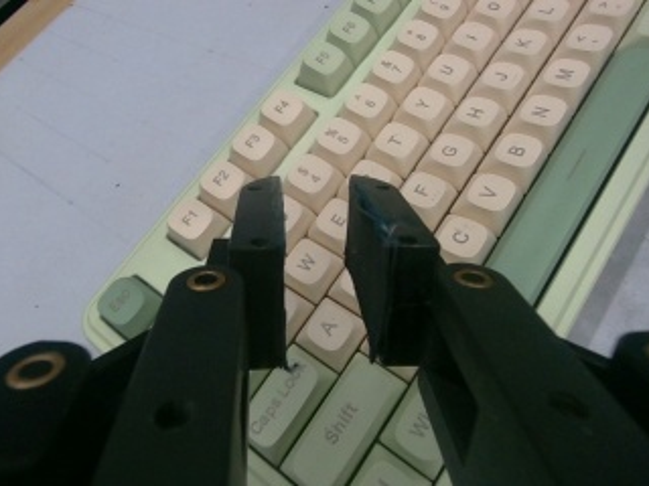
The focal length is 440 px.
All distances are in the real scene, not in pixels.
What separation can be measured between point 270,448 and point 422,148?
0.114 m

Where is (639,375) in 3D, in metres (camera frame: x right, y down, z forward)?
(0.043, 0.018, 0.064)

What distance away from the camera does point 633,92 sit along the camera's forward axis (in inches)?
6.16

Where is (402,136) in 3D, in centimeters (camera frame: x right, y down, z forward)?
(2.8, -3.9, 16.3)

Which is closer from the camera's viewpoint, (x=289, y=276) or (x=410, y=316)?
(x=410, y=316)

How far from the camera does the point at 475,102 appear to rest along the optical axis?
16.5 cm

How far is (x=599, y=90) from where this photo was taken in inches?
6.29

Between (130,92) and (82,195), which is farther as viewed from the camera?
(130,92)

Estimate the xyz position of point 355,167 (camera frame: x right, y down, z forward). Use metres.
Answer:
(0.011, -0.027, 0.160)

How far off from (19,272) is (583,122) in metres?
0.255

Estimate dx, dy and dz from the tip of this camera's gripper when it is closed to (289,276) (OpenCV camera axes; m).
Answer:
(-0.009, 0.016, 0.039)

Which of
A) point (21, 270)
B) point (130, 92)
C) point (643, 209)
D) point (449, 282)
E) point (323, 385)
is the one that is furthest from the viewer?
point (130, 92)

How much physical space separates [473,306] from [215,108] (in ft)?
0.659

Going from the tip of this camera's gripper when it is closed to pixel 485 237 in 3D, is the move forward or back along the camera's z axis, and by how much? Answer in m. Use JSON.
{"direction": "forward", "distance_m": 0.034}

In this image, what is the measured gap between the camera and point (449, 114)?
0.554ft

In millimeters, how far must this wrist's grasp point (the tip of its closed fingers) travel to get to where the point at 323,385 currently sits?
54

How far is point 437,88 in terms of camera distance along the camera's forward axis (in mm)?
173

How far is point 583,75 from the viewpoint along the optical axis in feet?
0.528

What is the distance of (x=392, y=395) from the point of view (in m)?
0.128

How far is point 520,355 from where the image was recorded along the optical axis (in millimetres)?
63

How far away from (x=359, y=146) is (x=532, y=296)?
0.077m

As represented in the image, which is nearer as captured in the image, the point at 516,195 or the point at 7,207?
the point at 516,195

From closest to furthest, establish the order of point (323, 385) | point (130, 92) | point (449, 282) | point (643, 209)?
point (449, 282) < point (323, 385) < point (643, 209) < point (130, 92)

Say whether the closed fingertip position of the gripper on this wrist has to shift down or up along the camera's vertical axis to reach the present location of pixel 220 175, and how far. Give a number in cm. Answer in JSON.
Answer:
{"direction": "up", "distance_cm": 2.1}

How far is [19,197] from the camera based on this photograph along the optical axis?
0.775ft

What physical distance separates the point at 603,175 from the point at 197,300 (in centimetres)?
13.8

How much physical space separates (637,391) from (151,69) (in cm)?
28.0
